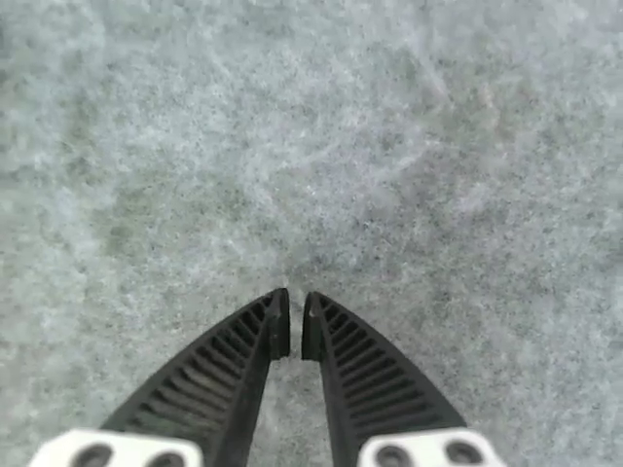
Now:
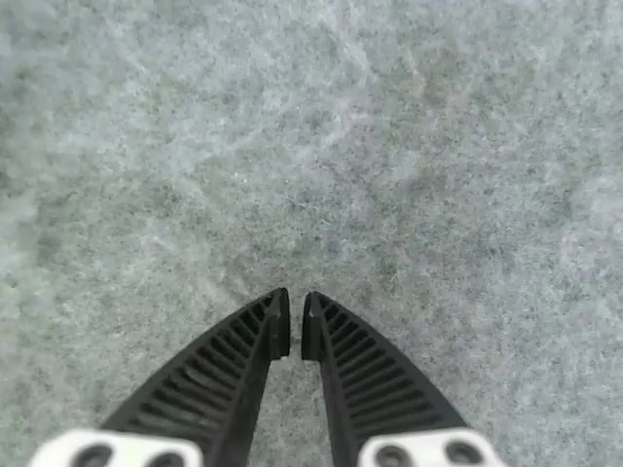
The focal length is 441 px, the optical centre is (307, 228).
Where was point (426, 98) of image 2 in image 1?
[498, 132]
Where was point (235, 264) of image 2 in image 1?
[296, 274]
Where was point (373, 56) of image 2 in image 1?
[449, 85]
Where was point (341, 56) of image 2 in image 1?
[419, 81]
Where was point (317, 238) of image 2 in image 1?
[377, 258]
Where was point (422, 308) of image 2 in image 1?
[472, 339]
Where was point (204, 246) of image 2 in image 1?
[270, 253]
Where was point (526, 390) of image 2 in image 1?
[563, 431]
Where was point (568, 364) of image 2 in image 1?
[606, 411]
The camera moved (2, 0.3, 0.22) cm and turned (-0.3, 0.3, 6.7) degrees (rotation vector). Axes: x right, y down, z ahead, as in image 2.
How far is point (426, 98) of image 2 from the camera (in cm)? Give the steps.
Match in image 1: (498, 132)
Lens distortion: small
Corrected for the turn = (498, 132) rotated by (0.3, -0.3, -6.7) degrees = (483, 108)
Disparity in x = 483 − 426 = 57 px
Pixels from centre = 483 − 307 = 176 px
Depth = (focal length × move right − pixels from centre × move ahead) ÷ disparity = (441 × 2 − 176 × 0.22) ÷ 57 = (882 − 38.72) ÷ 57 = 843.28 ÷ 57 = 14.8 cm
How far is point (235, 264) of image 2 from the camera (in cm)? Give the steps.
Match in image 1: (296, 274)
Lens distortion: small
Corrected for the turn = (296, 274) rotated by (0.3, -0.3, -6.7) degrees = (299, 273)
Disparity in x = 299 − 235 = 64 px
Pixels from centre = 299 − 307 = -8 px
Depth = (focal length × move right − pixels from centre × move ahead) ÷ disparity = (441 × 2 − (-8) × 0.22) ÷ 64 = (882 − (-1.76)) ÷ 64 = 883.76 ÷ 64 = 13.8 cm
